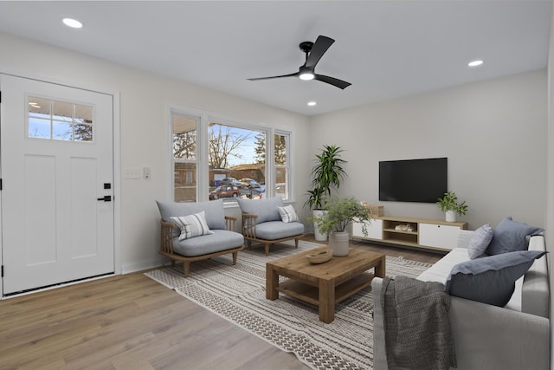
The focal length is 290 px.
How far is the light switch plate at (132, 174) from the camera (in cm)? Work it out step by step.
Endpoints: (124, 173), (141, 173)
Physical size ≈ 21.9 cm
Size in pixels = 141 - 124 = 17 px
Depth = focal length × physical size / size in pixels = 290 × 21.9 / 17 = 373.6 cm
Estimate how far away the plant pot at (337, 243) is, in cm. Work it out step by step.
Endpoints: (339, 231), (339, 256)
Physical size ≈ 26.4 cm
Size in pixels = 256 - 231 = 25 px
Depth = focal length × physical size / size in pixels = 290 × 26.4 / 25 = 306.2 cm
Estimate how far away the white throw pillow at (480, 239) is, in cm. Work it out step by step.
Endpoints: (488, 224), (470, 259)
Physical size ≈ 37.3 cm
Size in pixels = √((488 - 470)² + (259 - 224)²) = 39 px
Depth = focal length × physical size / size in pixels = 290 × 37.3 / 39 = 277.4 cm
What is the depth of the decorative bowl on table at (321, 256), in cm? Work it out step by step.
Endpoints: (307, 259), (332, 253)
Physical size ≈ 25.6 cm
Size in pixels = √((332 - 307)² + (259 - 253)²) = 26 px
Depth = focal length × physical size / size in pixels = 290 × 25.6 / 26 = 285.5 cm
